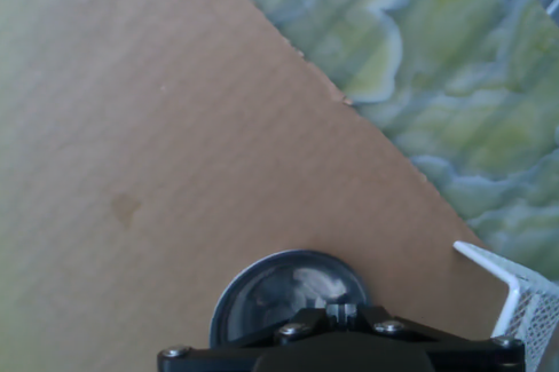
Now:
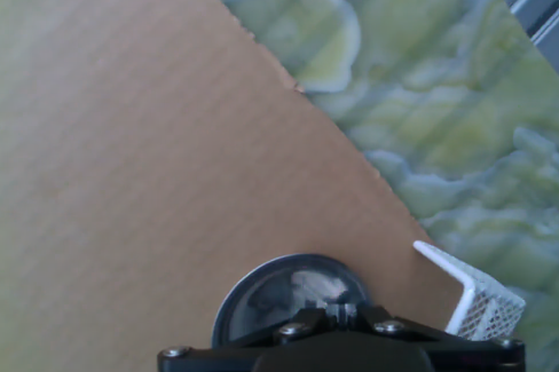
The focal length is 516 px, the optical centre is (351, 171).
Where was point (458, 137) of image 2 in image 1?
[500, 138]
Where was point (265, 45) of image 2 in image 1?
[314, 62]
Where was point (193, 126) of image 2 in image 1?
[250, 143]
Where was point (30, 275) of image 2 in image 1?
[108, 290]
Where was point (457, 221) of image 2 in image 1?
[504, 220]
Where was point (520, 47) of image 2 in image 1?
[558, 47]
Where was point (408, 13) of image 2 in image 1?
[447, 21]
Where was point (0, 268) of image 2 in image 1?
[81, 285]
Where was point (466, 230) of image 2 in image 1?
[513, 228]
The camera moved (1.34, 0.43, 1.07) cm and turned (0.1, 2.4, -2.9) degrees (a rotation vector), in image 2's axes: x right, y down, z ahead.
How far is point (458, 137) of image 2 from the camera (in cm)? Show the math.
Match in image 1: (500, 138)
Lens distortion: small
Without the rotation = (500, 138) rotated by (-0.1, -2.4, 2.9) degrees = (478, 146)
Shift in x = 478 - 458 = 20 px
Pixels from centre = 478 - 351 = 127 px
Depth = (focal length * move right - pixels from centre * move ahead) / shift = (516 * 1.34 - 127 * 1.07) / 20 = (691.44 - 135.89) / 20 = 555.55 / 20 = 27.8 cm
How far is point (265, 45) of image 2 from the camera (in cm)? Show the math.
Match in image 1: (314, 62)
Lens distortion: small
Without the rotation = (314, 62) rotated by (-0.1, -2.4, 2.9) degrees = (298, 60)
Shift in x = 298 - 265 = 33 px
Pixels from centre = 298 - 351 = -53 px
Depth = (focal length * move right - pixels from centre * move ahead) / shift = (516 * 1.34 - (-53) * 1.07) / 33 = (691.44 - (-56.71)) / 33 = 748.15 / 33 = 22.7 cm
